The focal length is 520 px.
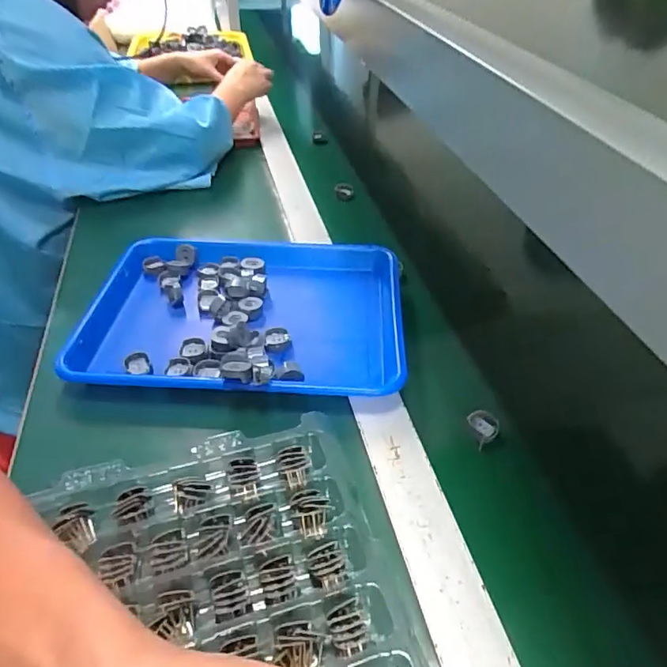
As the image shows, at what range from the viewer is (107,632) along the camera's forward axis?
7.98 inches

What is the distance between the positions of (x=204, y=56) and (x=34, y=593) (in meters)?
1.162

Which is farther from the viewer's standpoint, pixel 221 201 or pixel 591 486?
pixel 221 201

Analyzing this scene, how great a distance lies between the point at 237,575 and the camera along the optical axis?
359 millimetres

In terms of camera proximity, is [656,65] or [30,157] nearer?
[30,157]

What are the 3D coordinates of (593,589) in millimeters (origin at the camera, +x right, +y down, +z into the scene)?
(251, 247, 506)

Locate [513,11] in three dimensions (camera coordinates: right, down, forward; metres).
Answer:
(0.352, -0.630, 1.025)

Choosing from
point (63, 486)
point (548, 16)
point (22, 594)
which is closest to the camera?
point (22, 594)

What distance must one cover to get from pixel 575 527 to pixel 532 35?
978 mm

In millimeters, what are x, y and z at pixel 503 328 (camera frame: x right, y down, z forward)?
(194, -6, 597)

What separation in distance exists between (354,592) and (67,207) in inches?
28.67

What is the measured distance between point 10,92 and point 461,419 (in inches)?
29.07

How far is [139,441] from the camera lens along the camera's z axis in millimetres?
474

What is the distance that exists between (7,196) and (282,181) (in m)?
0.441

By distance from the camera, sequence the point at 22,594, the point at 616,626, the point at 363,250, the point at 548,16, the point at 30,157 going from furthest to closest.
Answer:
the point at 548,16 > the point at 30,157 > the point at 363,250 > the point at 616,626 > the point at 22,594

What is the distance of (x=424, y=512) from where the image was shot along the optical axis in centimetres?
41.3

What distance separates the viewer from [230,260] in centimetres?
65.5

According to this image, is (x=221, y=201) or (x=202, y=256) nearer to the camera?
(x=202, y=256)

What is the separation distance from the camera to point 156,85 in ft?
2.659

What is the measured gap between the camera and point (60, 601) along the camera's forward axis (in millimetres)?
221

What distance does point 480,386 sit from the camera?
578mm

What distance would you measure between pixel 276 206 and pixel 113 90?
0.277 m

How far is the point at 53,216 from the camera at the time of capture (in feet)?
2.745
